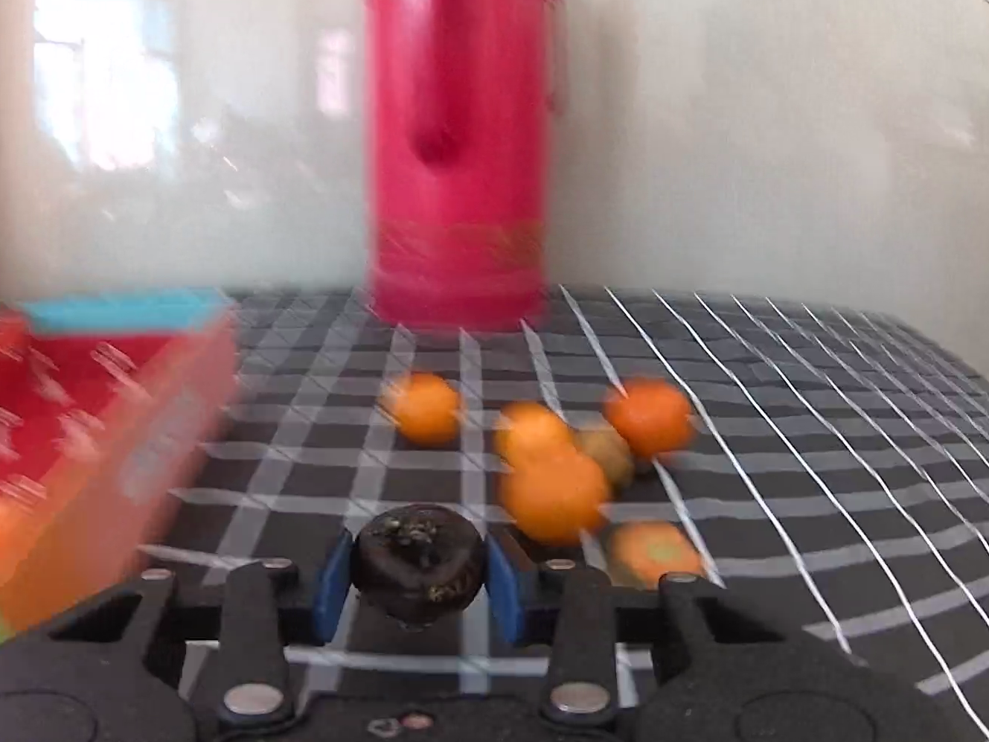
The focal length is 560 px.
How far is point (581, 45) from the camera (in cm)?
41.8
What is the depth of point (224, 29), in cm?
42.6
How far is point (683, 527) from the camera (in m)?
0.207
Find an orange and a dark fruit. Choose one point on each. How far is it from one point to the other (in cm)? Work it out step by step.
Orange: at (422, 405), depth ≈ 26.1 cm
Dark fruit: at (417, 563), depth ≈ 11.7 cm
Offset across the image ≈ 3.6 cm
Depth offset = 26.1 - 11.7 = 14.4 cm
Distance = sqrt(offset across the image^2 + depth offset^2) = sqrt(3.6^2 + 14.4^2) = 14.8 cm
